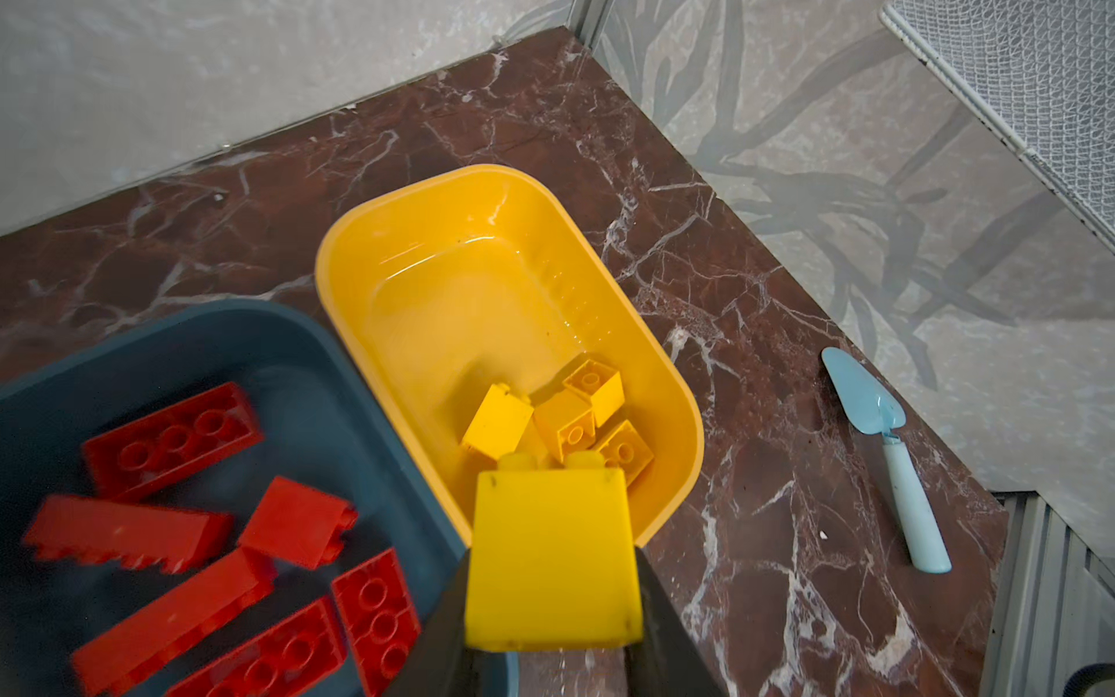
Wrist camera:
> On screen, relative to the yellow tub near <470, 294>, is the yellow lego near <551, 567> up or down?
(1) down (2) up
1
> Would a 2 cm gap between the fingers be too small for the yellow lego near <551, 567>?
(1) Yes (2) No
1
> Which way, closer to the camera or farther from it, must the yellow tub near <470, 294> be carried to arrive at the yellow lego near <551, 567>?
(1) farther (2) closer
2
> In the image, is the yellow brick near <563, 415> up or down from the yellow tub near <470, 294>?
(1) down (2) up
1
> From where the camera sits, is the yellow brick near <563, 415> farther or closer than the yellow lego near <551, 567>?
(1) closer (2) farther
2
